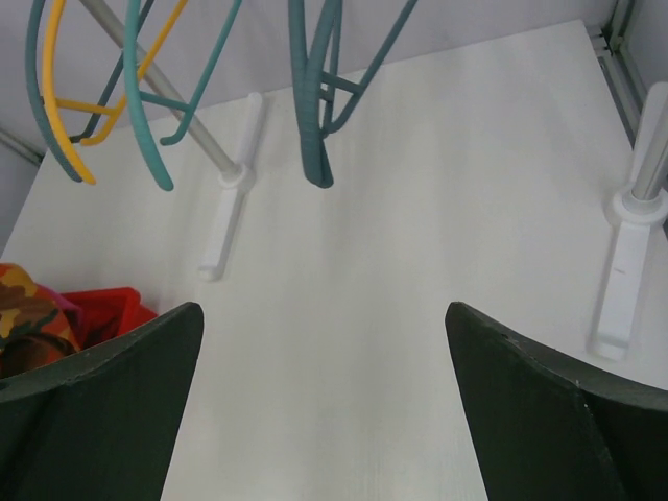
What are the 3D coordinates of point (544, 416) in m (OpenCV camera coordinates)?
(0.043, 0.033, 0.083)

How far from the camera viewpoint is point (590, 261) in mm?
473

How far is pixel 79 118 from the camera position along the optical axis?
33.54 inches

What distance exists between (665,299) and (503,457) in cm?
45.6

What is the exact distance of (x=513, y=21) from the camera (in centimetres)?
64.7

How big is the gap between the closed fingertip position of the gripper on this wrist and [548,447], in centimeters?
8.4

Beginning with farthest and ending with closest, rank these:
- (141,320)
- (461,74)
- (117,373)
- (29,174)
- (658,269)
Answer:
(29,174) → (461,74) → (141,320) → (658,269) → (117,373)

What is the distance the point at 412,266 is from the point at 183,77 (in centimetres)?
56.3

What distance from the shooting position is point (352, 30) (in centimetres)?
66.8

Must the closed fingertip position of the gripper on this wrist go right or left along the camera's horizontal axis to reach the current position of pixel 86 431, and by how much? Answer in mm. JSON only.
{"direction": "left", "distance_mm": 44}

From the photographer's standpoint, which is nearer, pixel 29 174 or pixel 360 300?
pixel 360 300

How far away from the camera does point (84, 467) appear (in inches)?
3.07

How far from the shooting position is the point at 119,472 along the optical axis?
3.59 inches

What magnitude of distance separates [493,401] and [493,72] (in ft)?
2.160

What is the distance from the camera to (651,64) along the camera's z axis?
22.43 inches

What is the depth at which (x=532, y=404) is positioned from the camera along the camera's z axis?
0.087 metres

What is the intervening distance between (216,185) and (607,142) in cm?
59.4

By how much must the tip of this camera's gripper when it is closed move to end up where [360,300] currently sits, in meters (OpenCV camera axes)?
(0.039, 0.040, 0.388)

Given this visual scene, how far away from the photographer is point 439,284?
1.689 ft

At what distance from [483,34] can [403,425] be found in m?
0.616

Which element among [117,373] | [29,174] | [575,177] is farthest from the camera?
[29,174]

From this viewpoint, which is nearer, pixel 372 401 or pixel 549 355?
pixel 549 355

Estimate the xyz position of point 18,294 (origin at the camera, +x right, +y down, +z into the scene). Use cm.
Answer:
(-39.4, 5.1, 50.4)

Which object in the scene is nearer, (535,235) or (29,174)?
(535,235)

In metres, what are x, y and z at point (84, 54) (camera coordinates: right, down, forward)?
(-0.441, -0.352, 0.714)

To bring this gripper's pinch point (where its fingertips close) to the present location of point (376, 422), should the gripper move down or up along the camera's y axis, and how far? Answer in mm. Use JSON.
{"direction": "down", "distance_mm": 172}

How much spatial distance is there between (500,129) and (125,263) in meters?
0.638
